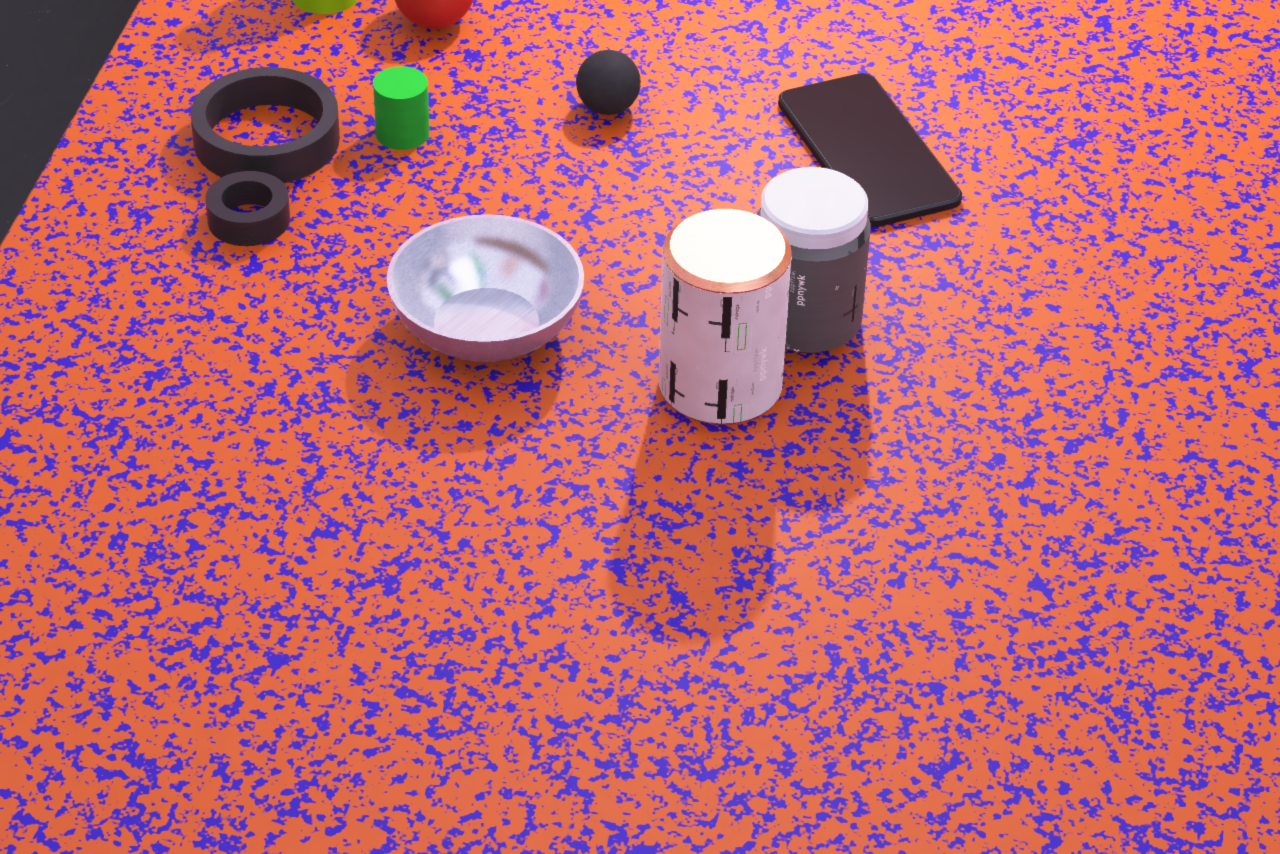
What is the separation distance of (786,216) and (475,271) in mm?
211

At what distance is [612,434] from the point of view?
1.78 meters

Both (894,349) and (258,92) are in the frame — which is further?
(258,92)

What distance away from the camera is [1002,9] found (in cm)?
210.2

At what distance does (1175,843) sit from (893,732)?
0.16 meters

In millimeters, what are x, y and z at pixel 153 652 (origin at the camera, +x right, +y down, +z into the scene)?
(-264, 123, 1642)

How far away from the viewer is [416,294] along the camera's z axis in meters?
1.84

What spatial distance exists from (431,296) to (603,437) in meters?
0.16

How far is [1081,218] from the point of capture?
1.93 metres

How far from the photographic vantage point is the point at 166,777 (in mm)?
1577

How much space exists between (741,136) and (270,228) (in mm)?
321

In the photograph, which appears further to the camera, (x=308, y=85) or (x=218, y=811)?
(x=308, y=85)

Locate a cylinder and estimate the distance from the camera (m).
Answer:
[401,108], 1.949 m

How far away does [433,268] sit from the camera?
1856 millimetres

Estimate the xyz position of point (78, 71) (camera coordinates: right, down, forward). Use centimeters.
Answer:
(-66.0, -41.8, 354.8)

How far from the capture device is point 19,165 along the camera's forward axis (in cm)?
341.6

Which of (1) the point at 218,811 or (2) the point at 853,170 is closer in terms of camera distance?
(1) the point at 218,811

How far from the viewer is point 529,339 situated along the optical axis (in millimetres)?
1783
